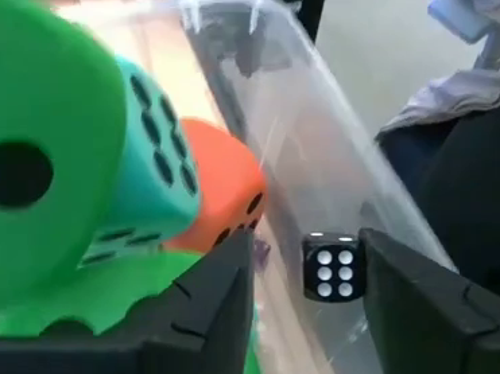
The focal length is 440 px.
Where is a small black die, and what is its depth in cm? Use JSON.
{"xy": [336, 267], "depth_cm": 10.1}
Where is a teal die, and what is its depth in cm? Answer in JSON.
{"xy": [152, 211], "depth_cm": 17.4}
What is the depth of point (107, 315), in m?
0.129
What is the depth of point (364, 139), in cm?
20.2
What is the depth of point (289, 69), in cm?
25.3
